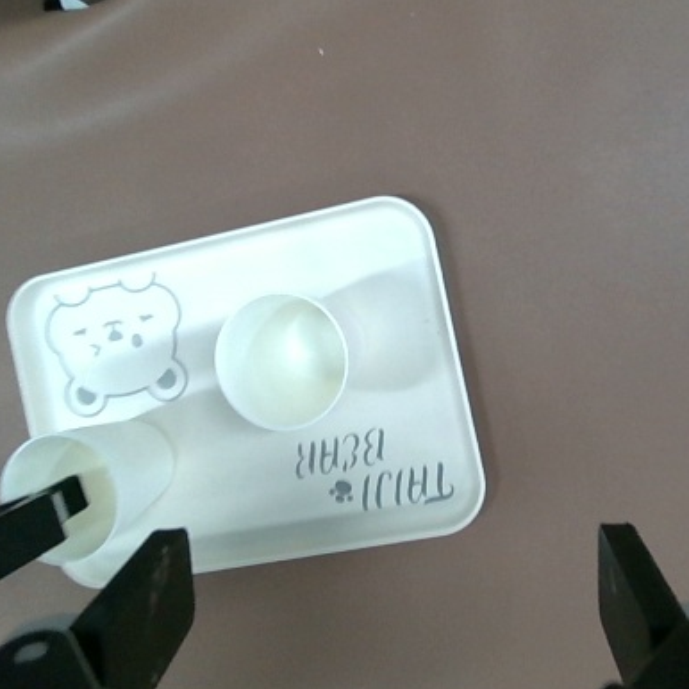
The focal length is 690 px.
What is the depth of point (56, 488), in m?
0.39
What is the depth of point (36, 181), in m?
0.49
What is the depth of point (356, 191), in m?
0.46
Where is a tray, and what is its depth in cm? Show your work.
Location: (386, 470)
Endpoints: (210, 235), (278, 558)
Size in the image = sqrt((278 - 210)^2 + (558 - 235)^2) = 330 px
Actual size ≈ 22.4 cm
Distance = focal length * actual size / size in the image = 690 * 22.4 / 330 = 46.8 cm
